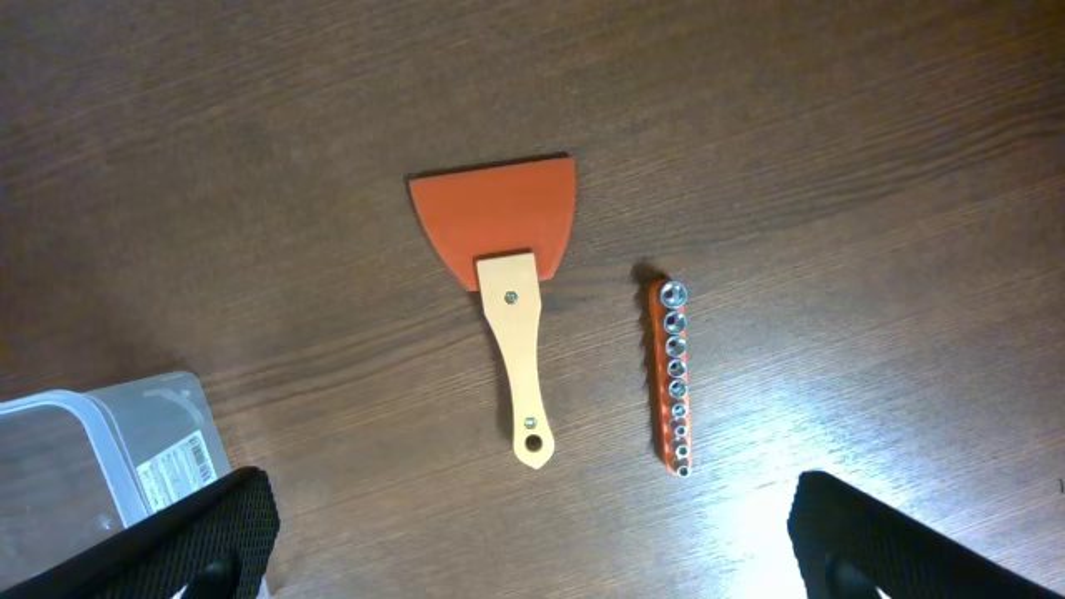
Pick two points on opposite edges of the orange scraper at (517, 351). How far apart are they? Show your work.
Real size ≈ 18.3 cm
Edges: (490, 166), (534, 467)
Size in the image = √((534 - 490)² + (467 - 166)²) = 304 px
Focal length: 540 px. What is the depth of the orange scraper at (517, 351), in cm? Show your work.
Distance = focal length × real size / size in the image = 540 × 18.3 / 304 = 32.5 cm
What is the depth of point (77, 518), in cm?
33.7
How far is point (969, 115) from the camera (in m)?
0.33
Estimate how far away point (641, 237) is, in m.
0.33
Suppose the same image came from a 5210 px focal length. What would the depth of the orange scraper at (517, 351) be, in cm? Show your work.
Distance = focal length × real size / size in the image = 5210 × 18.3 / 304 = 313.6 cm
